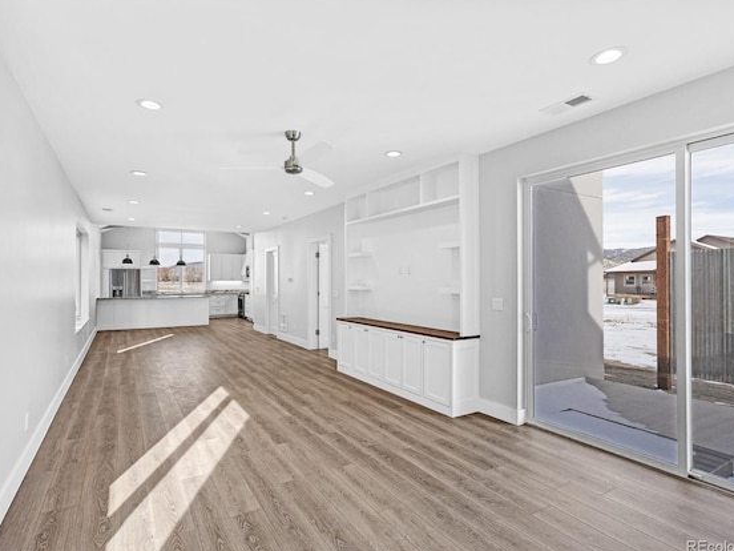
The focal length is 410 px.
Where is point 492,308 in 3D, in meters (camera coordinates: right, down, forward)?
(1.25, 0.33, 4.17)

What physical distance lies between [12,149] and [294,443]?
2869 millimetres

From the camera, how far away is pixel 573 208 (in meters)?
3.66

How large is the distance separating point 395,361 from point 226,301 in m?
10.2

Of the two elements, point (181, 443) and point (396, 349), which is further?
point (396, 349)

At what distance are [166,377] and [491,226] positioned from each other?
4.65 m

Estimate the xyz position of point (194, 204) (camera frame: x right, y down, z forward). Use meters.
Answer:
(-2.95, -1.21, 6.84)

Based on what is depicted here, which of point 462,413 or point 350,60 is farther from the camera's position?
point 462,413

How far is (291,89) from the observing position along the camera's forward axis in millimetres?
2766

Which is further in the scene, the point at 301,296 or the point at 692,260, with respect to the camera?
the point at 301,296

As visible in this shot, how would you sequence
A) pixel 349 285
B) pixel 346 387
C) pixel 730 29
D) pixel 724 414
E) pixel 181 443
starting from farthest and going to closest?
1. pixel 349 285
2. pixel 346 387
3. pixel 181 443
4. pixel 724 414
5. pixel 730 29

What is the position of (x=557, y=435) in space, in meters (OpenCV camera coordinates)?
(1.65, 1.39, 3.63)

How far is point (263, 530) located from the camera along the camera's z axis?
2213 millimetres

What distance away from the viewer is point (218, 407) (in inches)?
167

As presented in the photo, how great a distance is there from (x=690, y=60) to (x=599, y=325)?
76.1 inches

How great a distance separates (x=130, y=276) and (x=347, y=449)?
1148cm

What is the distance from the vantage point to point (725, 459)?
277 cm

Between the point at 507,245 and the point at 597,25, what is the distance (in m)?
2.10

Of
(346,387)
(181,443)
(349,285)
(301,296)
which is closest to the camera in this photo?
(181,443)

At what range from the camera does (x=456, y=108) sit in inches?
124

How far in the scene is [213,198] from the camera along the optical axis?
6393 millimetres

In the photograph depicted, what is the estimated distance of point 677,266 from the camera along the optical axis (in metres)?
2.94

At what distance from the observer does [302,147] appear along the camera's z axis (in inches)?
154
